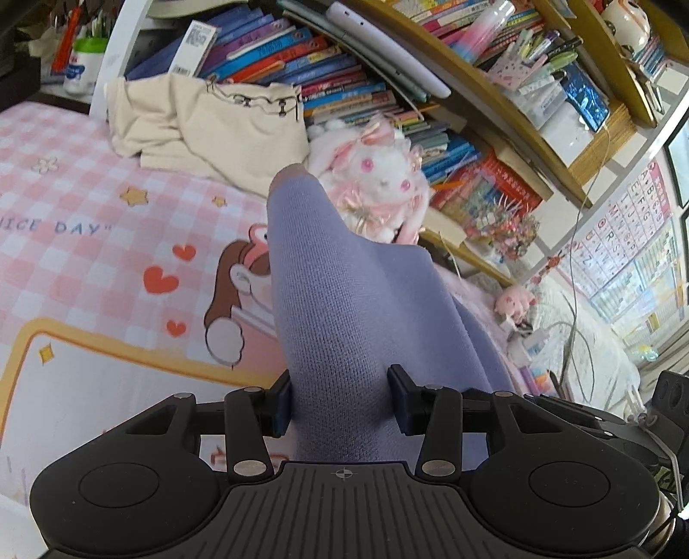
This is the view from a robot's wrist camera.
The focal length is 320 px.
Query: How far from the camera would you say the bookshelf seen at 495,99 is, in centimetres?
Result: around 40 centimetres
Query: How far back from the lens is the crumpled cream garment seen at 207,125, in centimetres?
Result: around 36 centimetres
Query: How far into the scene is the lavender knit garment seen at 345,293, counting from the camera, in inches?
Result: around 6 inches
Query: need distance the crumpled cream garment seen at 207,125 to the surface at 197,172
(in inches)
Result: around 3 inches
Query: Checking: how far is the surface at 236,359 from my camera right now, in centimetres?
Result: around 24 centimetres
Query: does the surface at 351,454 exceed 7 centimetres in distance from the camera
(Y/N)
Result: Y
